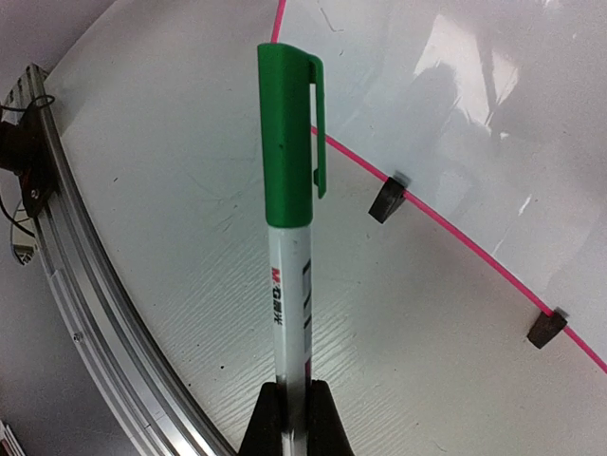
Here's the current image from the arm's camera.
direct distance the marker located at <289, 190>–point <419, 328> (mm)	202
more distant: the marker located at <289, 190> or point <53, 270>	point <53, 270>
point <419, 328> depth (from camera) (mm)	228
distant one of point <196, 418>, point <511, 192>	point <196, 418>
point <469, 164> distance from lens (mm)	179
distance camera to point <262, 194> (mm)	274
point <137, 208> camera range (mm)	306
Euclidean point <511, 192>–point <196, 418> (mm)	308
